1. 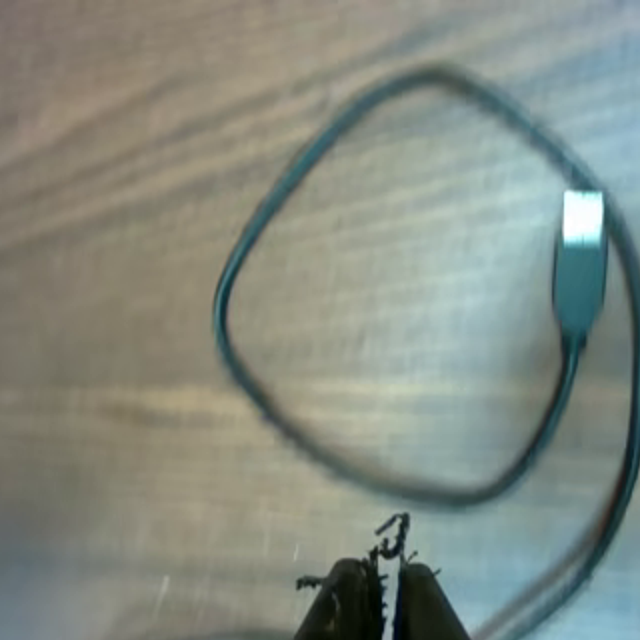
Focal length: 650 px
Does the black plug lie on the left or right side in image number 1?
right
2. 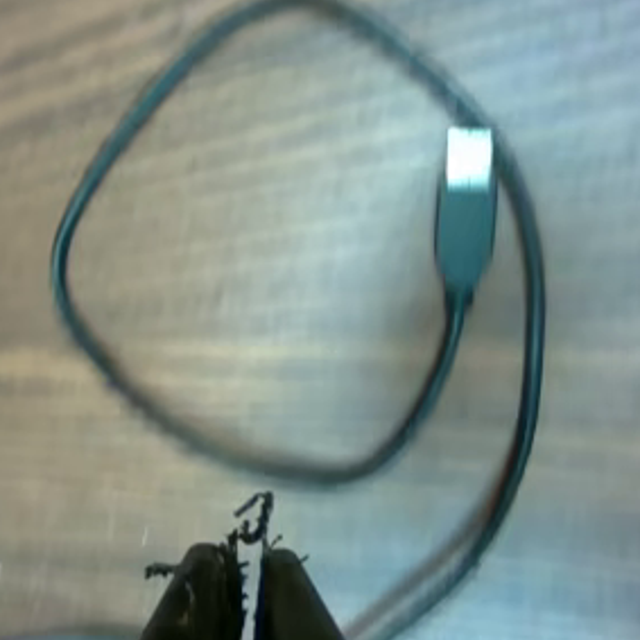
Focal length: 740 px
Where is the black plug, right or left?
right
